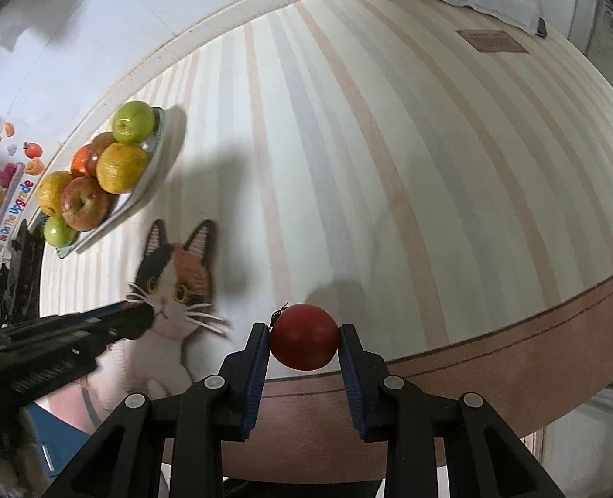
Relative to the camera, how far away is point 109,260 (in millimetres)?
250

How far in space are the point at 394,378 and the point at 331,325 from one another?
0.133 ft

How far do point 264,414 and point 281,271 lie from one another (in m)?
0.097

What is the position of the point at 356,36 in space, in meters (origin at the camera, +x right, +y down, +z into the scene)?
(0.055, -0.230, 0.221)

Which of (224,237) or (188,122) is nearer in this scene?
(224,237)

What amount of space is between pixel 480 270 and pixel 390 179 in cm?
8.1

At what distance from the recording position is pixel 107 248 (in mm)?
257

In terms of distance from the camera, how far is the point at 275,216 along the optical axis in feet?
0.617

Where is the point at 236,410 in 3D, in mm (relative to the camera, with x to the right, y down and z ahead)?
(-20, 46, 66)

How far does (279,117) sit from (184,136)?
0.118 metres

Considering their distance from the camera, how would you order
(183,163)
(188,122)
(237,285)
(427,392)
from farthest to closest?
(188,122)
(183,163)
(237,285)
(427,392)

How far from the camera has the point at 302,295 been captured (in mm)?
166

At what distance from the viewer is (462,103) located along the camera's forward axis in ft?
0.537

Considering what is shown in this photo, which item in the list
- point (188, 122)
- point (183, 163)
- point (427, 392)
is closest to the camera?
point (427, 392)

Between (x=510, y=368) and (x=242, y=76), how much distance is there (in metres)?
0.357

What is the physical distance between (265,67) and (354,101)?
0.127 metres

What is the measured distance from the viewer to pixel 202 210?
0.214 m

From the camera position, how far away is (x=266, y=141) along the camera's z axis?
21.2 cm

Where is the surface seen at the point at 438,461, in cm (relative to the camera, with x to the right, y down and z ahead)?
(7.6, 11.9, 10.3)

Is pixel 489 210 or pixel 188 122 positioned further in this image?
pixel 188 122

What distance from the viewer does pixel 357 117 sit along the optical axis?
189 mm

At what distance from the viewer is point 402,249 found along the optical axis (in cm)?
15.3
